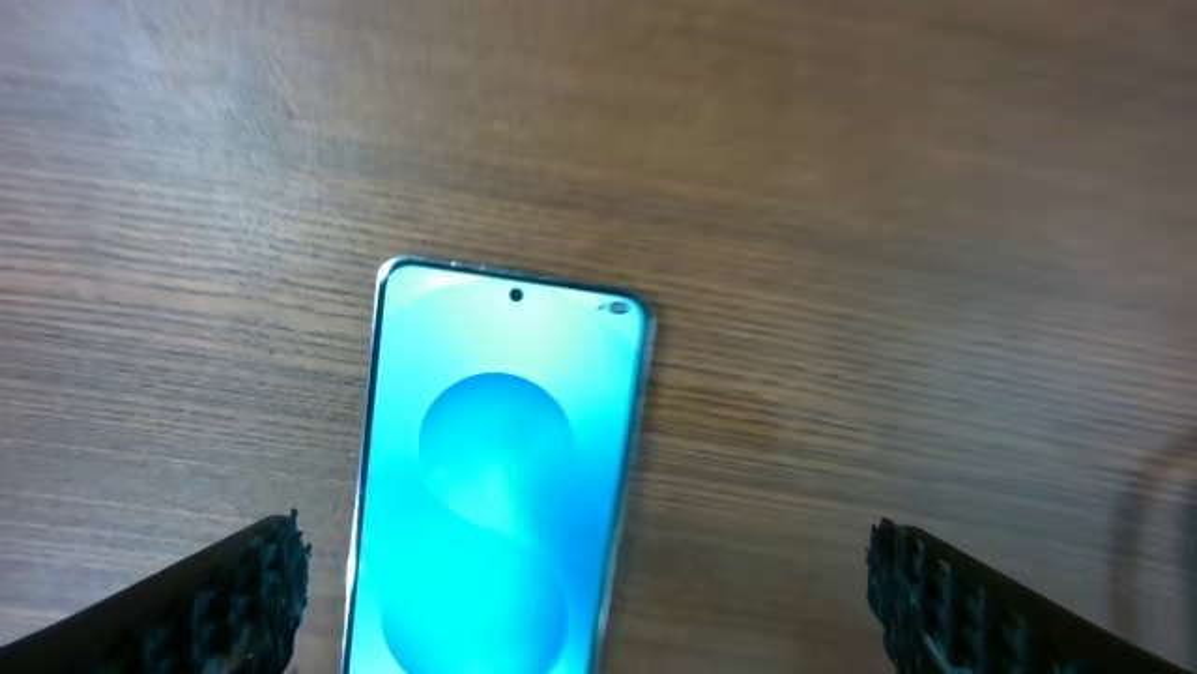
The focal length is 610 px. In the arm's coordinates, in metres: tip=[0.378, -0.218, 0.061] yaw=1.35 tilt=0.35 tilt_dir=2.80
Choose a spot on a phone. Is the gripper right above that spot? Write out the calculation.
Phone: at (509, 362)
Going straight down, the gripper lands at: (585, 438)
Offset right in the picture ≈ -0.020 m
Offset up in the picture ≈ 0.020 m
Picture right, in the arm's axes = (cos(yaw), sin(yaw)) = (cos(1.35), sin(1.35)) = (0.219, 0.976)
Picture up, in the arm's axes = (-sin(yaw), cos(yaw)) = (-0.976, 0.219)
Move = offset right × picture right + offset up × picture up = -0.020 × (0.219, 0.976) + 0.020 × (-0.976, 0.219) = (-0.024, -0.015) m
Goal = tip + move = (0.378, -0.218) + (-0.024, -0.015) = (0.354, -0.233) m
Distance to move = √((-0.024)² + (-0.015)²) = 0.028 m
Lined up (within 0.02 m)? 0.028 ≥ 0.02, so no
